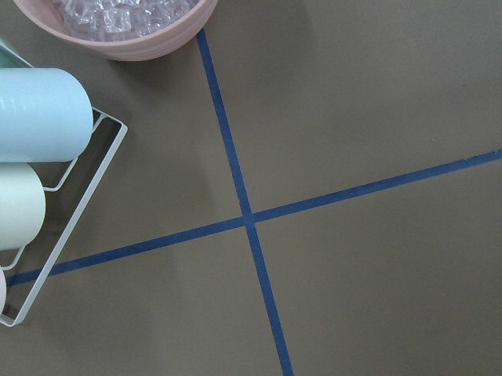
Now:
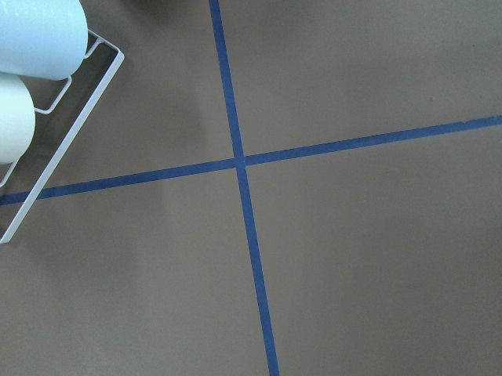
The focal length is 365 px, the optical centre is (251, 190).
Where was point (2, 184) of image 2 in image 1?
[13, 265]
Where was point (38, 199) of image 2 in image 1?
[50, 275]
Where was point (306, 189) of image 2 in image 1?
[317, 241]
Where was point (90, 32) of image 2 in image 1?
[94, 110]
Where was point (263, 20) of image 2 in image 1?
[258, 81]
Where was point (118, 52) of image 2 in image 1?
[122, 124]
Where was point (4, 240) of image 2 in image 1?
[17, 321]
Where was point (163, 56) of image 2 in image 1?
[165, 124]
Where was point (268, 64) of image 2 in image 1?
[267, 122]
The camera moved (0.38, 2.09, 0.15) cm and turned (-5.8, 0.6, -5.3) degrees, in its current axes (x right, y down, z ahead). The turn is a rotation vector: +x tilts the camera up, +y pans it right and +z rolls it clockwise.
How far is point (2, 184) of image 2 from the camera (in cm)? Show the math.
Match in image 1: (13, 265)
Lens distortion: small
With the camera's turn undone = (13, 265) rotated by (5.8, -0.6, 5.3) degrees = (6, 205)
Parallax in y = 205 − 184 = 21 px
Pixels from centre = 205 − 190 = 15 px
Depth = (focal length × move down − pixels from centre × move ahead) ÷ parallax = (365 × 2.09 − 15 × 0.15) ÷ 21 = (762.85 − 2.25) ÷ 21 = 760.6 ÷ 21 = 36.2 cm
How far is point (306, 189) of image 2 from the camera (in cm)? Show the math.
Match in image 1: (317, 241)
Lens distortion: small
With the camera's turn undone = (317, 241) rotated by (5.8, -0.6, 5.3) degrees = (309, 209)
Parallax in y = 209 − 189 = 20 px
Pixels from centre = 209 − 190 = 19 px
Depth = (focal length × move down − pixels from centre × move ahead) ÷ parallax = (365 × 2.09 − 19 × 0.15) ÷ 20 = (762.85 − 2.85) ÷ 20 = 760 ÷ 20 = 38.0 cm
